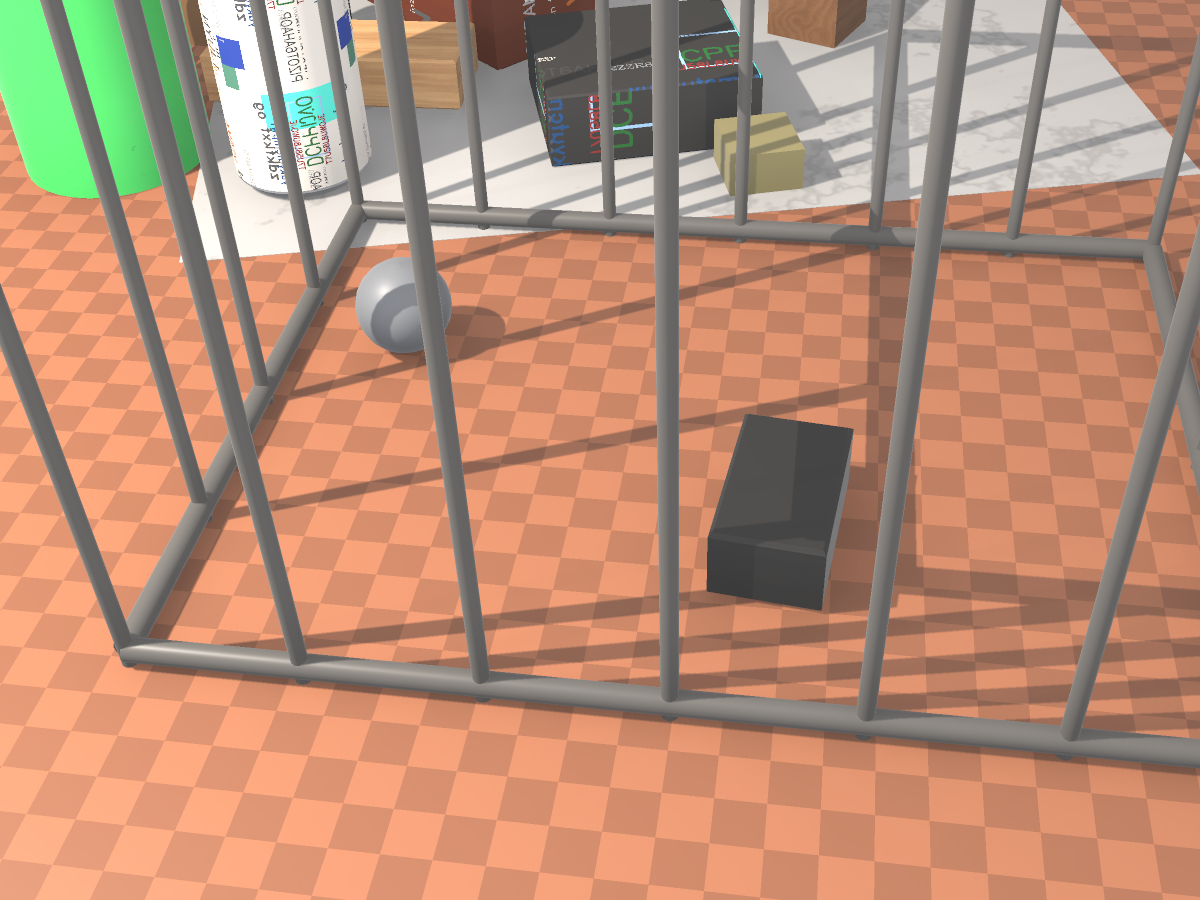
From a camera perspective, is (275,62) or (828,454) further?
(275,62)

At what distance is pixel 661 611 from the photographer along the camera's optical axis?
1.082 feet

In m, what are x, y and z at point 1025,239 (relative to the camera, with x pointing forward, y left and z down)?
(0.499, -0.148, -0.073)

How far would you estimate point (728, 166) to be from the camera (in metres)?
0.54

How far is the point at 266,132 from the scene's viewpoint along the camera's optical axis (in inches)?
20.88

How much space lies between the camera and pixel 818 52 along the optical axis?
0.63 metres

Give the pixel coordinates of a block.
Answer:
[780, 512]

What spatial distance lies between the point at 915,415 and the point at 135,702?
0.21m

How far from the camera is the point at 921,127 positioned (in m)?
0.58

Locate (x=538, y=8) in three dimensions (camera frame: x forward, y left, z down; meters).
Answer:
(0.625, 0.027, -0.193)

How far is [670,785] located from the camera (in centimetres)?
34.0

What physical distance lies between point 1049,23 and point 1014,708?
8.71 inches

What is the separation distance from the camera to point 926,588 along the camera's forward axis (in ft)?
1.26

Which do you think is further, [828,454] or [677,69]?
[828,454]

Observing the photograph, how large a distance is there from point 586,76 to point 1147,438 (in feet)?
1.09

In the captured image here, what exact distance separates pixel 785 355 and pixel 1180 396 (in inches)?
4.74

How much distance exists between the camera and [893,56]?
0.46m

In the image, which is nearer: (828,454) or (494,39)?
(828,454)
